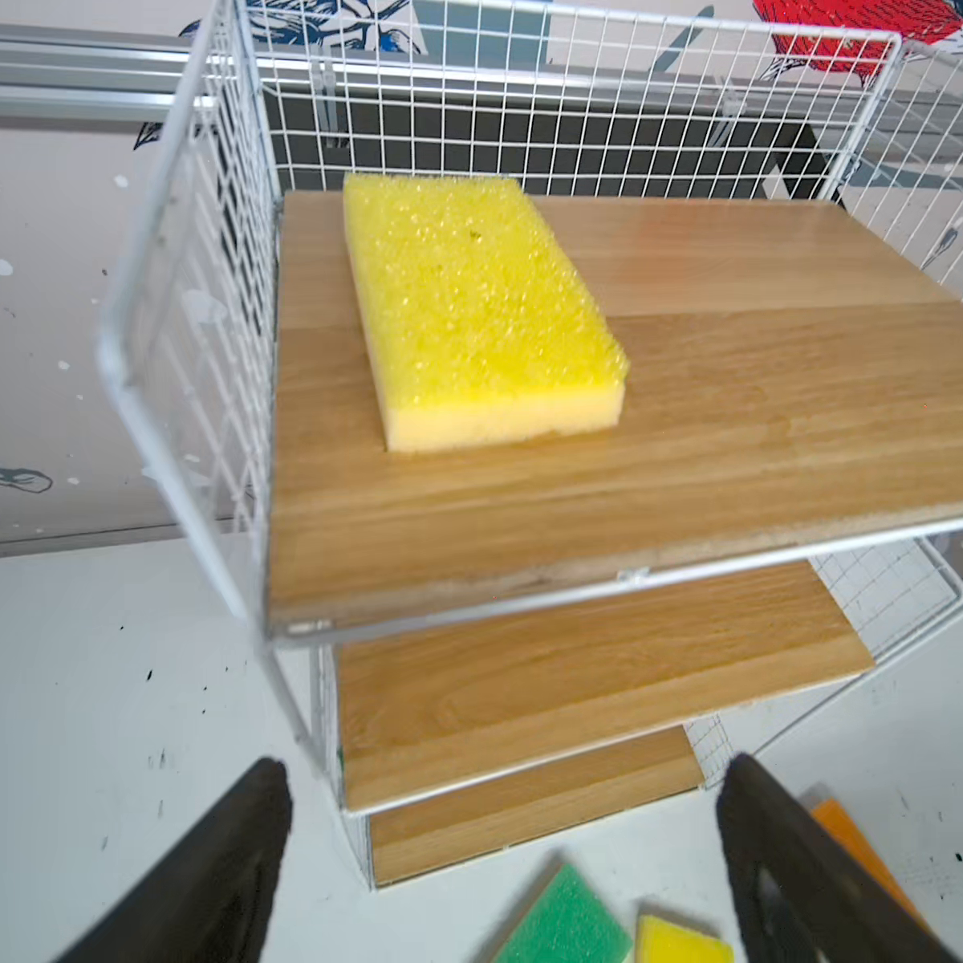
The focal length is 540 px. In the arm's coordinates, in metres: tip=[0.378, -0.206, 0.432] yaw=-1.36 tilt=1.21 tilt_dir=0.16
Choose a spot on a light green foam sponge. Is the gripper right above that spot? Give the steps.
Light green foam sponge: pixel (570, 931)
Spot straight below the gripper: (429, 955)
Error right in the picture: about 0.103 m
Error up in the picture: about 0.011 m
Picture right, in the arm's axes = (cos(yaw), sin(yaw)) = (cos(-1.36), sin(-1.36)) = (0.209, -0.978)
Picture up, in the arm's axes = (-sin(yaw), cos(yaw)) = (0.978, 0.209)
Move = error right * picture right + error up * picture up = 0.103 * (0.209, -0.978) + 0.011 * (0.978, 0.209) = (0.032, -0.098) m
New position = tip + move = (0.378, -0.206) + (0.032, -0.098) = (0.410, -0.304) m
Length of the move = sqrt(0.032^2 + (-0.098)^2) = 0.103 m
Lined up (within 0.02 m)? 0.103 >= 0.02, so no
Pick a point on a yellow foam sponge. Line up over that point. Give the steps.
Yellow foam sponge: pixel (495, 352)
Spot straight below the gripper: (429, 955)
Error right in the picture: about -0.001 m
Error up in the picture: about 0.095 m
Picture right, in the arm's axes = (cos(yaw), sin(yaw)) = (cos(-1.36), sin(-1.36)) = (0.209, -0.978)
Picture up, in the arm's axes = (-sin(yaw), cos(yaw)) = (0.978, 0.209)
Move = error right * picture right + error up * picture up = -0.001 * (0.209, -0.978) + 0.095 * (0.978, 0.209) = (0.093, 0.021) m
New position = tip + move = (0.378, -0.206) + (0.093, 0.021) = (0.471, -0.185) m
Length of the move = sqrt(0.093^2 + 0.021^2) = 0.095 m
Lined up already (within 0.02 m)? 0.095 >= 0.02, so no
